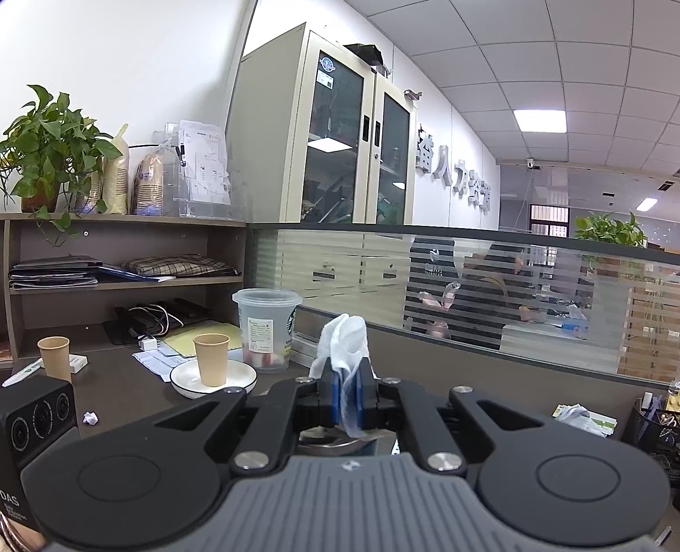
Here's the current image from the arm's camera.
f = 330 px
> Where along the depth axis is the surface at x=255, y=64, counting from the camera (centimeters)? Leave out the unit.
105.0
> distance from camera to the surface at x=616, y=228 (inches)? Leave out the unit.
38.0
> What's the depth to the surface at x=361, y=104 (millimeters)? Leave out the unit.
1158
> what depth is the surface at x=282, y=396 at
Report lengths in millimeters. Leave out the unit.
84
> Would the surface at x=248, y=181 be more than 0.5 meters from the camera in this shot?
yes
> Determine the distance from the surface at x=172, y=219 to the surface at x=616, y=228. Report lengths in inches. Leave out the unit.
61.7
